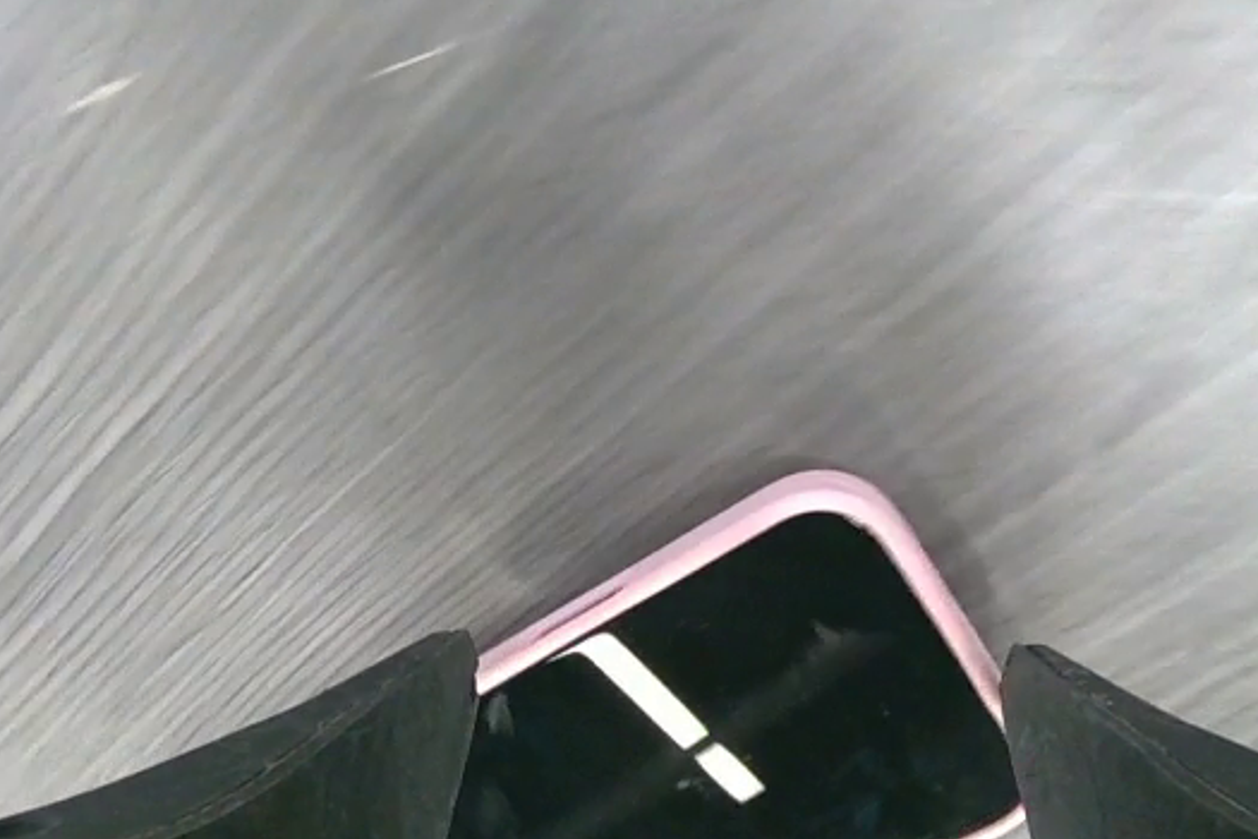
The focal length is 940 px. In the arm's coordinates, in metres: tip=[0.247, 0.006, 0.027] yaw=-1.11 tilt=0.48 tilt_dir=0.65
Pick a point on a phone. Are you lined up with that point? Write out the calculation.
Phone: at (744, 737)
Spot straight below the gripper: (736, 649)
Offset right in the image ≈ 0.001 m
Offset up in the image ≈ -0.016 m
Image right, in the arm's axes = (cos(yaw), sin(yaw)) = (cos(-1.11), sin(-1.11)) = (0.445, -0.896)
Image up, in the arm's axes = (-sin(yaw), cos(yaw)) = (0.896, 0.445)
Move = offset right × image right + offset up × image up = 0.001 × (0.445, -0.896) + (-0.016) × (0.896, 0.445) = (-0.014, -0.008) m
Goal = tip + move = (0.247, 0.006) + (-0.014, -0.008) = (0.233, -0.002) m
Distance to move = √((-0.014)² + (-0.008)²) = 0.016 m
Lined up (within 0.02 m)? 0.016 < 0.02, so yes
